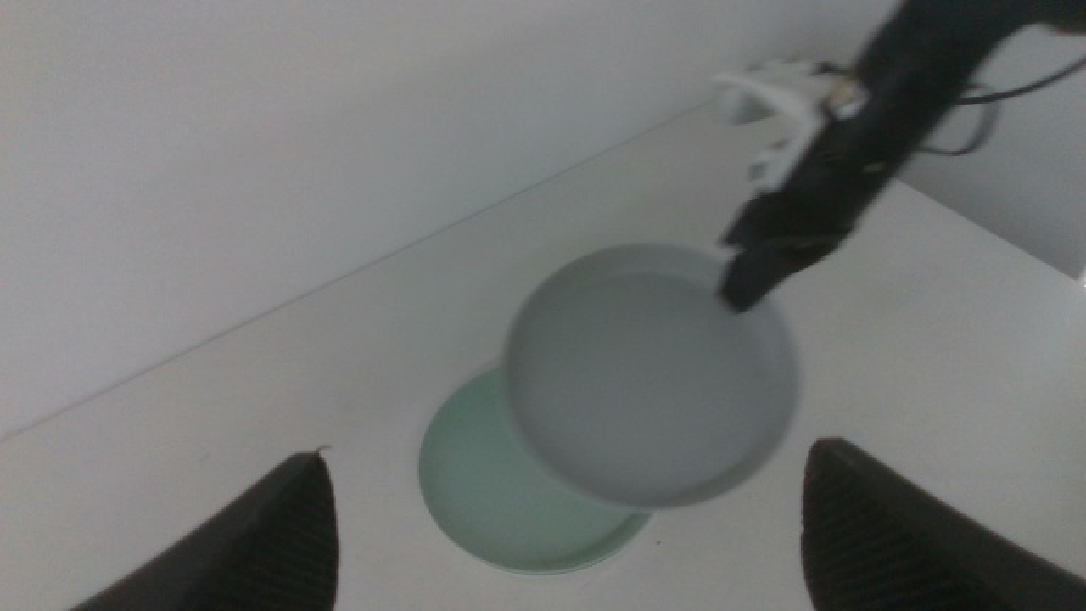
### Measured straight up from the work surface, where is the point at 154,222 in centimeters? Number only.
14

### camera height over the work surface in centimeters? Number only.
51

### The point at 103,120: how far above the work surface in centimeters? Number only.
23

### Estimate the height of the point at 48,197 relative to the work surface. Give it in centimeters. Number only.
19

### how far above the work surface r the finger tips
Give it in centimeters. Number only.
40

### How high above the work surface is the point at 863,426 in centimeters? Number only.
0

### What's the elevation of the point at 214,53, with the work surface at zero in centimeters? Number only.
25

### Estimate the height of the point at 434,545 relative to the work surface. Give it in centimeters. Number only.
0

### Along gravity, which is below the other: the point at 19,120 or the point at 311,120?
point at 311,120

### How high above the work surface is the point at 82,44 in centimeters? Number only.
28

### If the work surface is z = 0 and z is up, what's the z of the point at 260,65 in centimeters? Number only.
23

